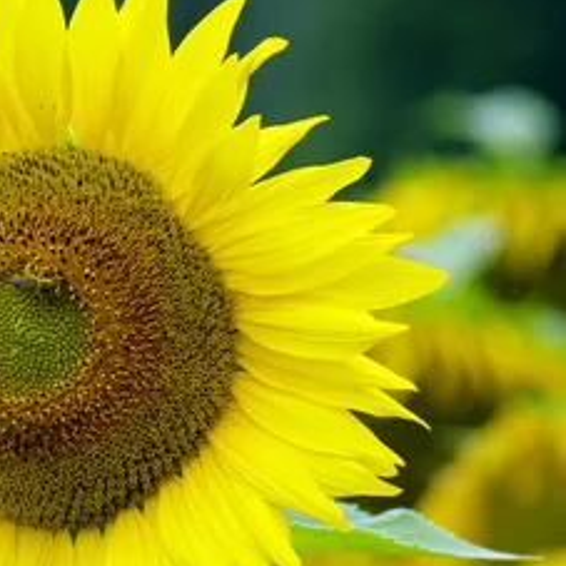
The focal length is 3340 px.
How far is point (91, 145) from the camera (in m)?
0.832
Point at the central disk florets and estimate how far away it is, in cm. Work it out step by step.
Location: (58, 337)
Edge pixels: (38, 153), (83, 527)
Apparent size = sqrt((83 - 38)^2 + (527 - 153)^2) = 377 px
True size: about 9.5 cm
Distance = focal length * true size / apparent size = 3340 * 9.5 / 377 = 84.2 cm
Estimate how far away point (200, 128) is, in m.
0.805
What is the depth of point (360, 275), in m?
0.804
